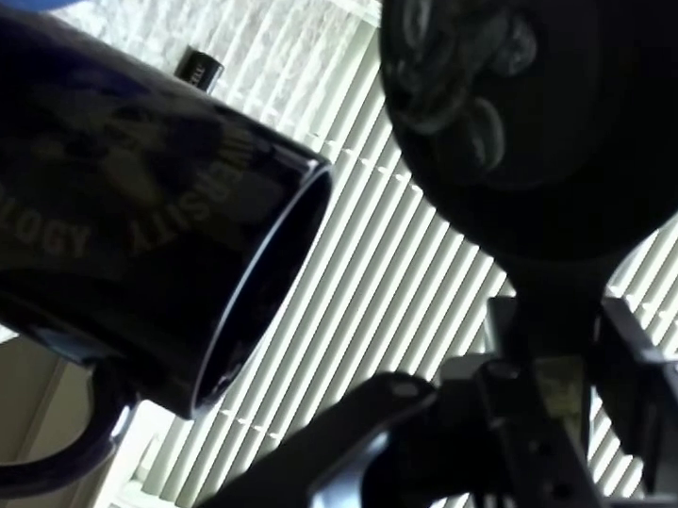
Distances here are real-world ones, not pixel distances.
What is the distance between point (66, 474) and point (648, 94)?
15.3 cm

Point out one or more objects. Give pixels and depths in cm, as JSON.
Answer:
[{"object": "black scoop", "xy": [572, 161], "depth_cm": 14.8}, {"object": "small battery", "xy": [200, 69], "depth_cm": 31.3}, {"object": "dark blue mug", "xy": [65, 219], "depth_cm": 16.3}]

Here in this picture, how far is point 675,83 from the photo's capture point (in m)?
0.131

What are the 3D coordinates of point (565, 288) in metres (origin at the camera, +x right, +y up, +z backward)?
(0.049, -0.008, -0.145)

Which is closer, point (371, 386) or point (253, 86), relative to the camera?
point (371, 386)

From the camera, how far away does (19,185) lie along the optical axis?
0.164m

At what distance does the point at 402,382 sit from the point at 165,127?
9.0cm

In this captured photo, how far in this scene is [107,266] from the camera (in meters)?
0.163

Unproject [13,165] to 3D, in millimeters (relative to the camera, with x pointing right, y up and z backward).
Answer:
(-71, 20, -164)

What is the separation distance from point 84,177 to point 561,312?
0.110 meters

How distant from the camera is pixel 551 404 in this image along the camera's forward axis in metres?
0.146

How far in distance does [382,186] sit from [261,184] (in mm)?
525

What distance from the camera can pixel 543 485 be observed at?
0.086 m

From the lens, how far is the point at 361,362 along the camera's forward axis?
722 mm

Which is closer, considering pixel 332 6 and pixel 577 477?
pixel 577 477

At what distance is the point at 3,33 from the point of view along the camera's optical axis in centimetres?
17.7

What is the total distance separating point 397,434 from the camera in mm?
109

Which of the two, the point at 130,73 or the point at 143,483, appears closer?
the point at 130,73
